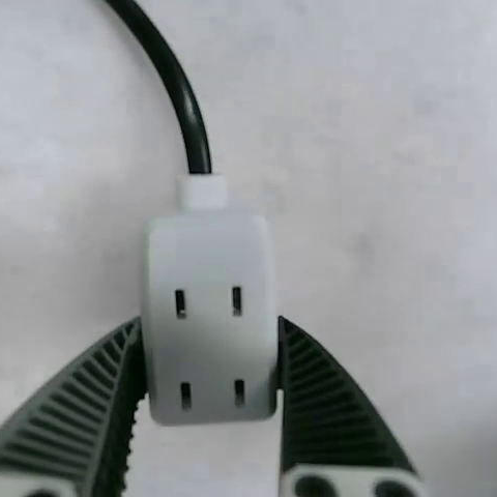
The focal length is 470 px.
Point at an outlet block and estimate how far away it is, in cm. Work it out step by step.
Pixel: (208, 260)
Opposite edges: (201, 212), (217, 422)
Apparent size = sqrt((217 - 201)**2 + (422 - 212)**2) = 211 px
True size ~ 5.0 cm
Distance = focal length * true size / apparent size = 470 * 5.0 / 211 = 11.1 cm
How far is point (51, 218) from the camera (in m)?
0.136
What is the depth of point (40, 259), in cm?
14.4
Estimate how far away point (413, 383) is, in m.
0.174
